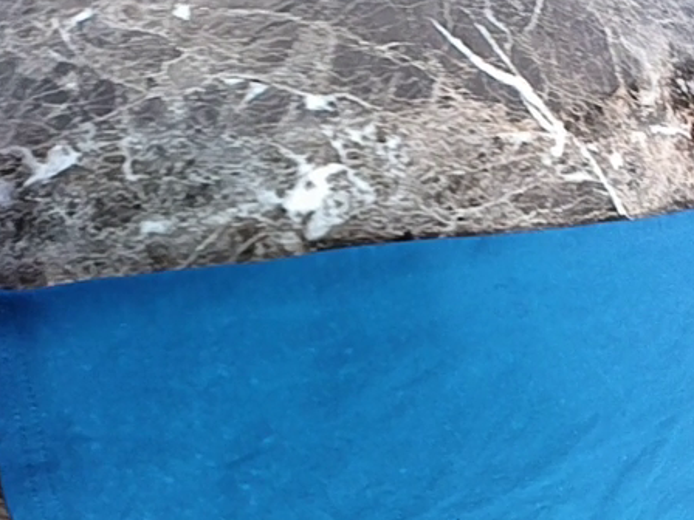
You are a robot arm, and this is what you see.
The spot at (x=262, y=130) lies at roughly 181 mm from the camera.
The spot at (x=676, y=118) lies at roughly 265 mm from the camera.
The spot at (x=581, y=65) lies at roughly 238 mm from the camera.
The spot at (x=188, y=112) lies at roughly 172 mm from the camera.
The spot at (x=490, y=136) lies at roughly 214 mm from the camera.
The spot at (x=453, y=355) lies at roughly 200 mm from the camera.
